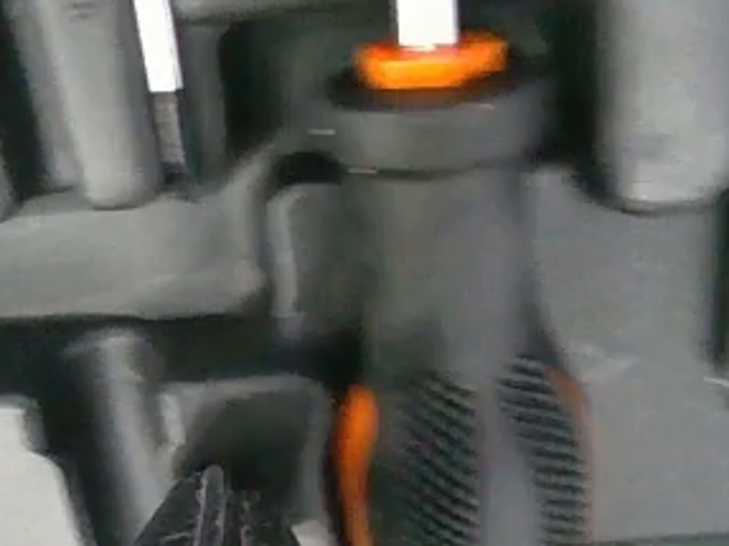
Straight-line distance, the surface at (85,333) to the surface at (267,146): 3.7 cm.
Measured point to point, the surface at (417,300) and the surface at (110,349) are 4.6 cm apart.
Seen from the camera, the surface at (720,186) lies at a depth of 12.8 cm.
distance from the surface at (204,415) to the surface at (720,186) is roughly 6.7 cm
